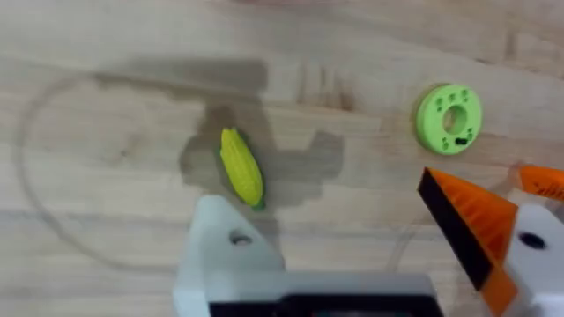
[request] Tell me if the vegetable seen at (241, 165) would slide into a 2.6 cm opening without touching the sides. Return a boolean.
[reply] False
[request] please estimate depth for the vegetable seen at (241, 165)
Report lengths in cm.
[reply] Approximately 33.3 cm.
